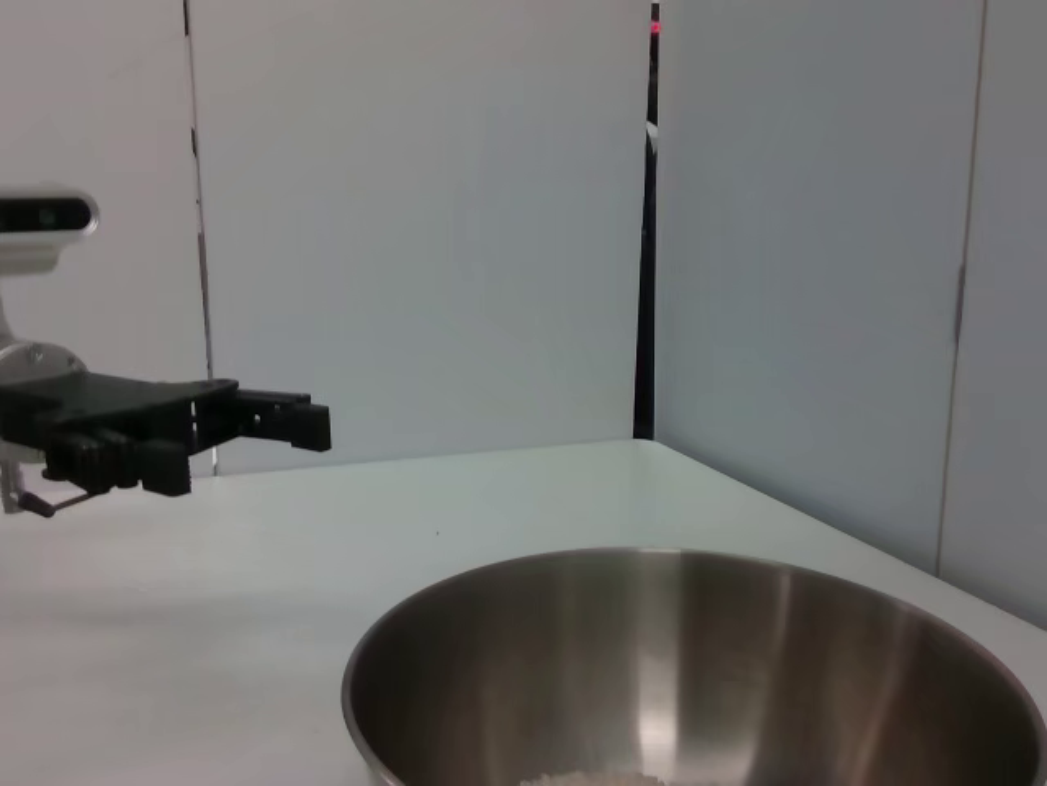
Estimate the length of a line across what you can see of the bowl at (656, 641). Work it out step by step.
True size: about 22.0 cm
Edge pixels: (347, 667), (1006, 667)
Apparent size = 1006 - 347 = 659 px
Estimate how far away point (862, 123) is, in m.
0.699
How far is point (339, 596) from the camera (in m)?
0.616
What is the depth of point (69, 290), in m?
0.788
